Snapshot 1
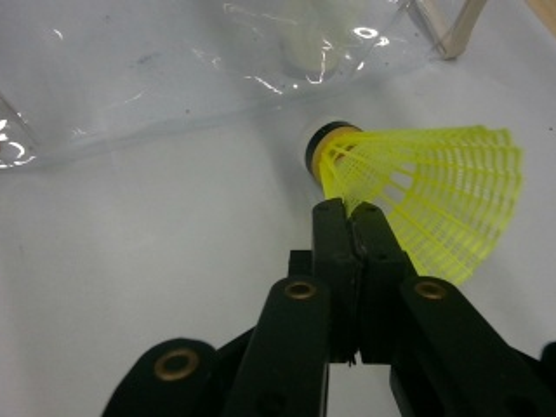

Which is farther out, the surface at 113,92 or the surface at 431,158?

surface at 113,92

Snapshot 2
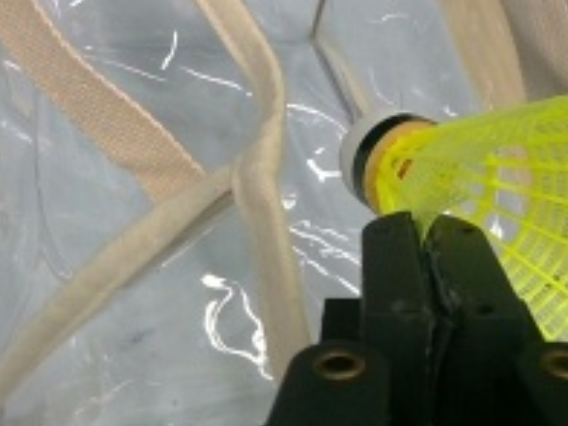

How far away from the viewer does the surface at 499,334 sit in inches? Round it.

3

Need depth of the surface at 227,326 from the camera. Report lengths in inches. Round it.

12

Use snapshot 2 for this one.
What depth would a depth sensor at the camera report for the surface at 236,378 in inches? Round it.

12

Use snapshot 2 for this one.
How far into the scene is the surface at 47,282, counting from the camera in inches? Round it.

12

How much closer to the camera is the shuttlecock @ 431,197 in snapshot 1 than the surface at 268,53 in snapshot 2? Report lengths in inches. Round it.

1

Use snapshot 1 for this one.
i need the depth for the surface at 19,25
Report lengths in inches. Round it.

8

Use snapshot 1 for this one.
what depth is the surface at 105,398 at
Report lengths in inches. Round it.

5

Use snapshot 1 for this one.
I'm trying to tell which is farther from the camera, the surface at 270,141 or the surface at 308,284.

surface at 270,141

